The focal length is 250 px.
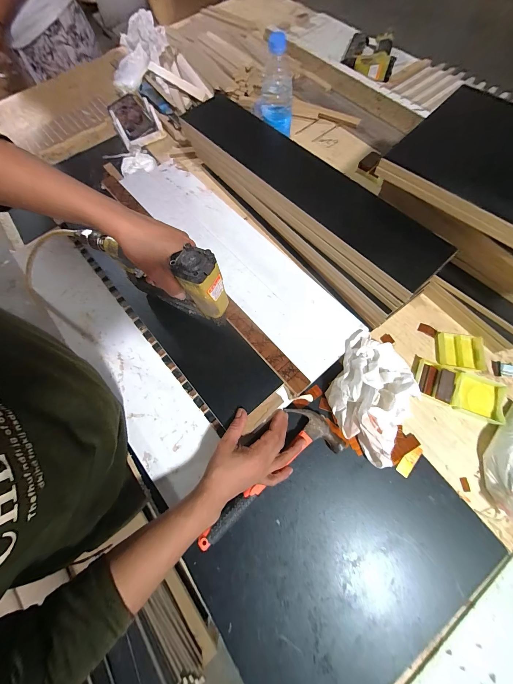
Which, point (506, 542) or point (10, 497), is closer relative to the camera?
point (10, 497)

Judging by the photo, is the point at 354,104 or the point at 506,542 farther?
the point at 354,104

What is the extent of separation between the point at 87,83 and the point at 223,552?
4.252ft

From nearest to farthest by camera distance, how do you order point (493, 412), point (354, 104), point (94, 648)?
point (94, 648) → point (493, 412) → point (354, 104)

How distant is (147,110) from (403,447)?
98.4 cm

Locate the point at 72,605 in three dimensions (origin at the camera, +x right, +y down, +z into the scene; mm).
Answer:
(-176, 253, 238)

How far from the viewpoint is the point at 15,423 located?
206mm

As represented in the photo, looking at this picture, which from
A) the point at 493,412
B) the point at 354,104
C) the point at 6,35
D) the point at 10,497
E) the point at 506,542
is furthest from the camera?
the point at 6,35

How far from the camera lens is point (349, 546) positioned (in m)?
0.355

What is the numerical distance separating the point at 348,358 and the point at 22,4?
1.448 meters

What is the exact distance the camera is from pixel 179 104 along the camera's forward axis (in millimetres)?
661

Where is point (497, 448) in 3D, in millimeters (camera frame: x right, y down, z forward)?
(354, 157, 365)

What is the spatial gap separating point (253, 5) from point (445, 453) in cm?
146.2

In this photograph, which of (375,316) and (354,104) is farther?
(354,104)

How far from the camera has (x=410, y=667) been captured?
306mm

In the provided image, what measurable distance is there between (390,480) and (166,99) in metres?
1.008

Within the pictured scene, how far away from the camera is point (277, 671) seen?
0.313 metres

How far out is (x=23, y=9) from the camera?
0.788 metres

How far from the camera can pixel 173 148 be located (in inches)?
25.62

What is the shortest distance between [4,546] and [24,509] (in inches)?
0.85

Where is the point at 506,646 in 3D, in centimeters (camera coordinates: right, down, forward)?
(31.1, 37.8, 30.9)

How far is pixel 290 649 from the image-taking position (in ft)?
1.044

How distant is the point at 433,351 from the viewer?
0.443m
